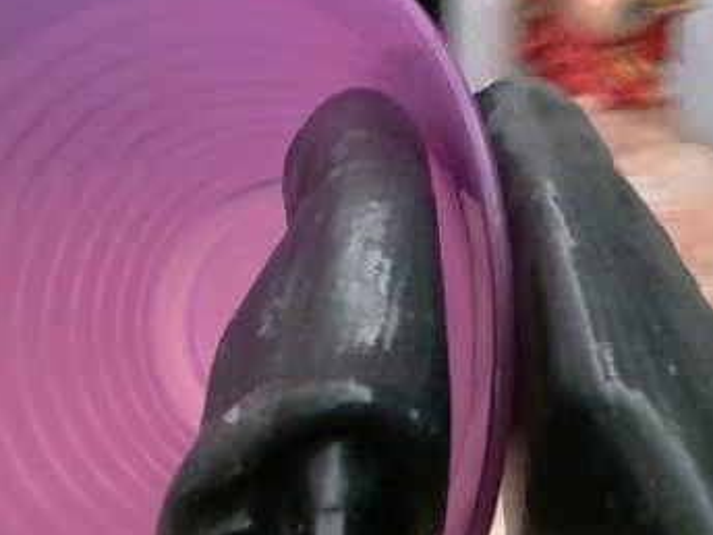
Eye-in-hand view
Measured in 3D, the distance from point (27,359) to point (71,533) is 27 mm.
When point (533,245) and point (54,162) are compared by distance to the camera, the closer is point (533,245).
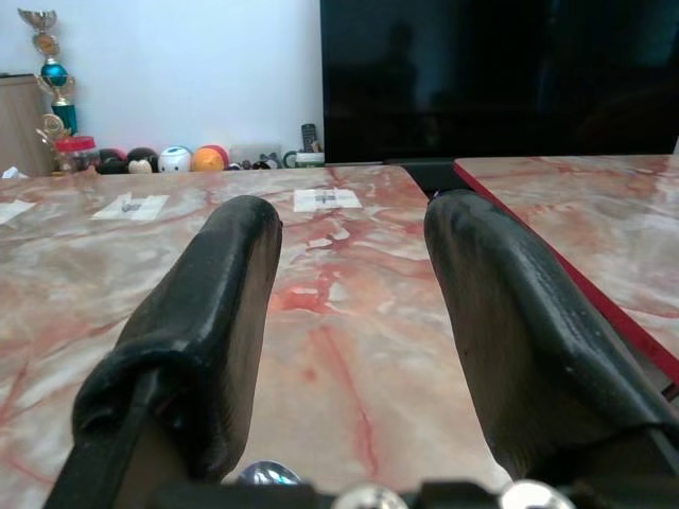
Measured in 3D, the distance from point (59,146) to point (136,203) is 648 mm.
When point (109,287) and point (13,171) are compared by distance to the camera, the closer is point (109,287).
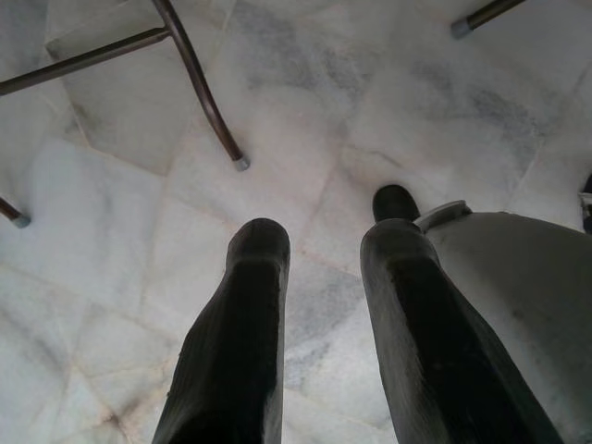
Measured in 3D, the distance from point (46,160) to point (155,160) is 212 mm.
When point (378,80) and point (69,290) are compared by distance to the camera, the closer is point (378,80).
